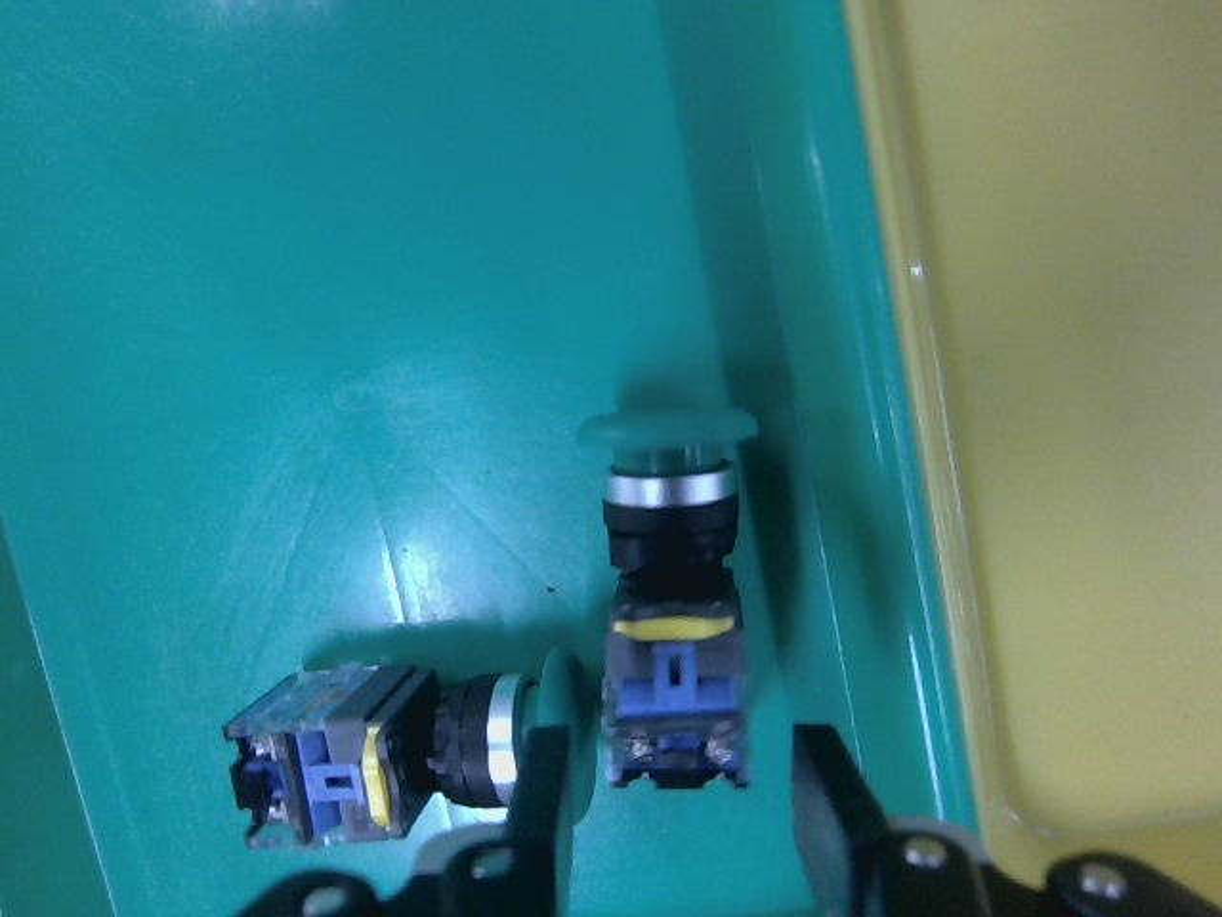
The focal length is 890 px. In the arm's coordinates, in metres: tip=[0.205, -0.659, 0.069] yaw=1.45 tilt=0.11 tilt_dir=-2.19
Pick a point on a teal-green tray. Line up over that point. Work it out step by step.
Teal-green tray: pixel (287, 228)
Spot straight below the gripper: (683, 731)
Gap right in the image ≈ -0.095 m
Gap up in the image ≈ 0.113 m
Image right, in the arm's axes = (cos(yaw), sin(yaw)) = (cos(1.45), sin(1.45)) = (0.121, 0.993)
Image up, in the arm's axes = (-sin(yaw), cos(yaw)) = (-0.993, 0.121)
Move = gap right · image right + gap up · image up = -0.095 · (0.121, 0.993) + 0.113 · (-0.993, 0.121) = (-0.124, -0.081) m
Goal = tip + move = (0.205, -0.659) + (-0.124, -0.081) = (0.081, -0.740) m
Length of the move = √((-0.124)² + (-0.081)²) = 0.148 m
Lined up already (within 0.02 m)? 0.148 ≥ 0.02, so no
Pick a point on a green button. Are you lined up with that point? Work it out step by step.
Green button: pixel (669, 614)
Spot straight below the gripper: (683, 731)
Gap right in the image ≈ -0.002 m
Gap up in the image ≈ 0.025 m
Image right, in the arm's axes = (cos(yaw), sin(yaw)) = (cos(1.45), sin(1.45)) = (0.121, 0.993)
Image up, in the arm's axes = (-sin(yaw), cos(yaw)) = (-0.993, 0.121)
Move = gap right · image right + gap up · image up = -0.002 · (0.121, 0.993) + 0.025 · (-0.993, 0.121) = (-0.025, 0.001) m
Goal = tip + move = (0.205, -0.659) + (-0.025, 0.001) = (0.180, -0.658) m
Length of the move = √((-0.025)² + 0.001²) = 0.025 m
Lined up (within 0.02 m)? 0.025 ≥ 0.02, so no
